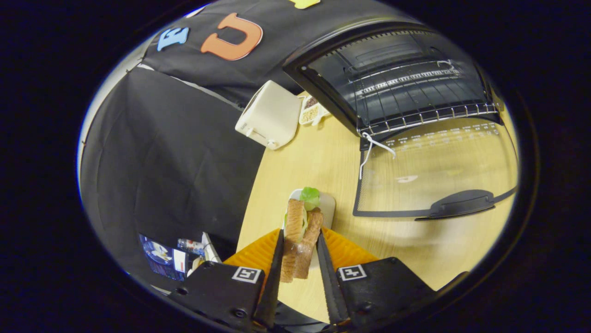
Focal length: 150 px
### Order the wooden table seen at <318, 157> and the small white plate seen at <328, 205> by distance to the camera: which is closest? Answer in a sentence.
Comparing the wooden table seen at <318, 157> with the small white plate seen at <328, 205>, the nearer to the camera is the small white plate.

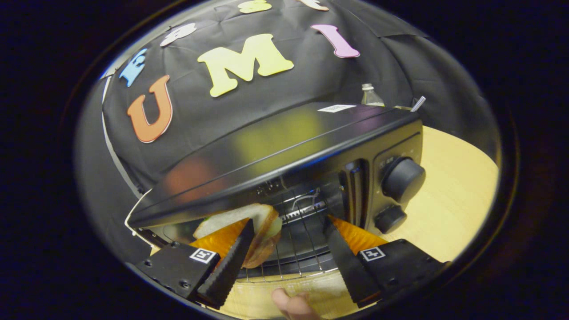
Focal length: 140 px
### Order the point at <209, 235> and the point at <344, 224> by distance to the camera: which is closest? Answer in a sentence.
Comparing the point at <209, 235> with the point at <344, 224>, the nearer to the camera is the point at <209, 235>.

